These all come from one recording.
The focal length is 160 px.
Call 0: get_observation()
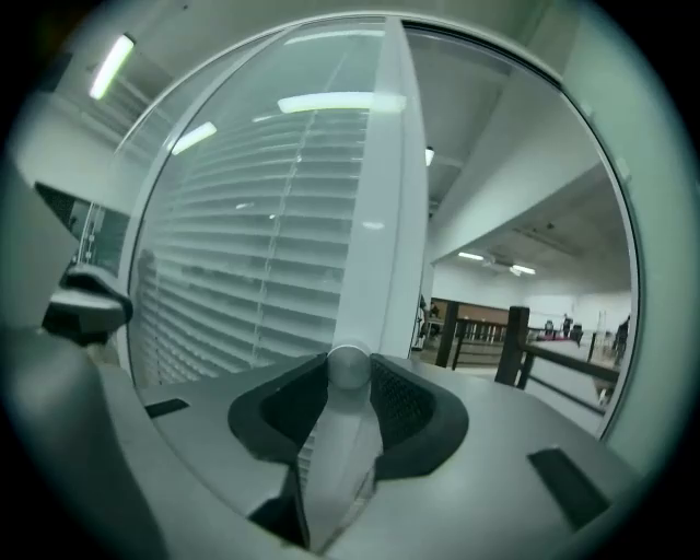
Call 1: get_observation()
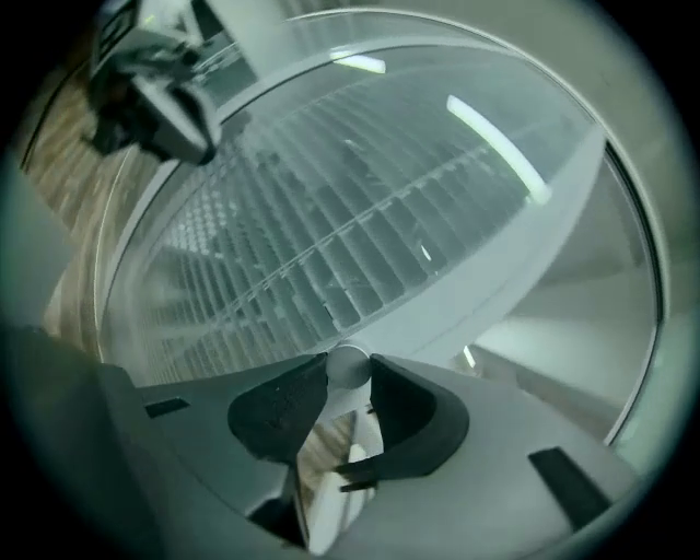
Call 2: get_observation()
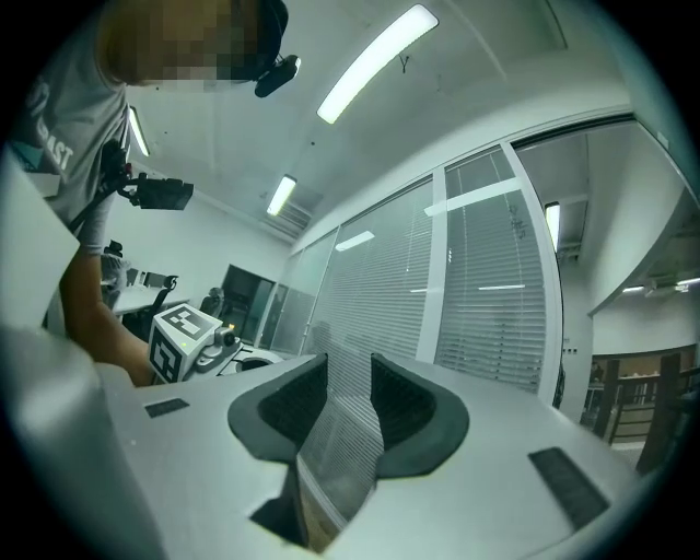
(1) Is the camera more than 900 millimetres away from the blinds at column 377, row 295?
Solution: Yes.
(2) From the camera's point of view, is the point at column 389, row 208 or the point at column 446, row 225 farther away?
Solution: The point at column 389, row 208.
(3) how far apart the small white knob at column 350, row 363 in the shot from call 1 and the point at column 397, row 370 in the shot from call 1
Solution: 36 millimetres.
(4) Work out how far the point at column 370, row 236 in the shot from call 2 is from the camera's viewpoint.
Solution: 1462 millimetres.
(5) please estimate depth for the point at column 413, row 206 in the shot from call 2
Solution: 1126 millimetres.
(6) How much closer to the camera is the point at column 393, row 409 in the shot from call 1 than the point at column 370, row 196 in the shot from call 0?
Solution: 57 millimetres.
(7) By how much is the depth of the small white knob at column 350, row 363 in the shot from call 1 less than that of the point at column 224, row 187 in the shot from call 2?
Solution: 3737 millimetres.
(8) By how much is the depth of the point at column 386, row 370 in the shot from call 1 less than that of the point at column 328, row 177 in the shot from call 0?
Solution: 73 millimetres.
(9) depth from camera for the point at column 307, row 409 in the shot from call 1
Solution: 80 millimetres.
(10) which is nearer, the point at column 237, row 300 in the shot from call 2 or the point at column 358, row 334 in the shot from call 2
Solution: The point at column 358, row 334 in the shot from call 2.
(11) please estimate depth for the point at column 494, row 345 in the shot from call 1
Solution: 1687 millimetres.
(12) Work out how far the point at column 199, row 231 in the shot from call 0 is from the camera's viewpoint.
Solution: 161 millimetres.
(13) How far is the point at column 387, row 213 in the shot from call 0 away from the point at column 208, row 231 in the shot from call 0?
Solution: 204 millimetres.
